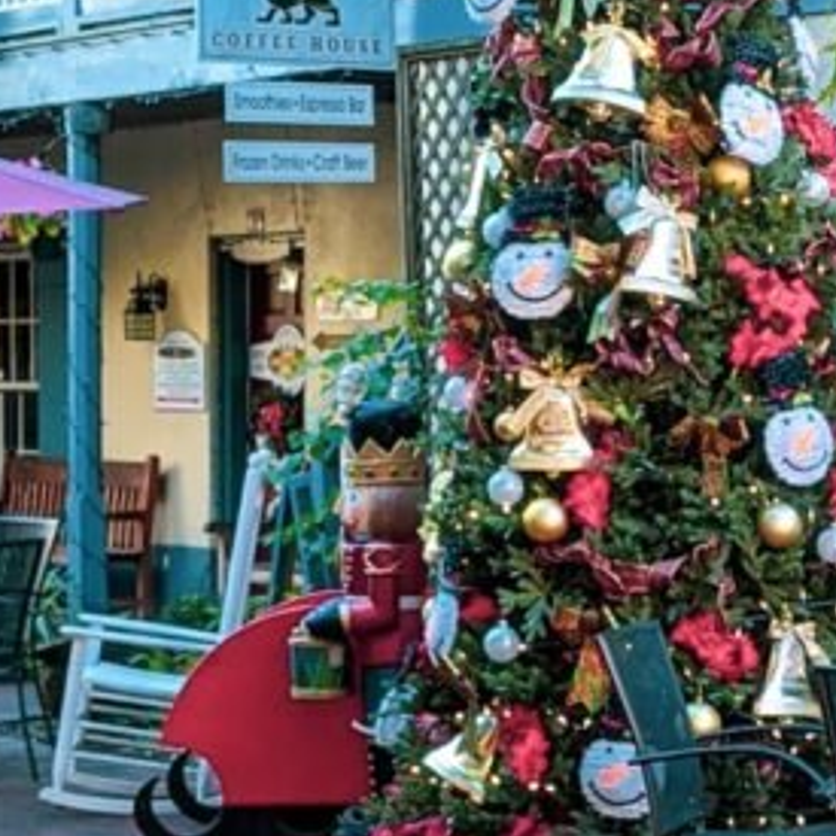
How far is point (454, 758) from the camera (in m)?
10.59
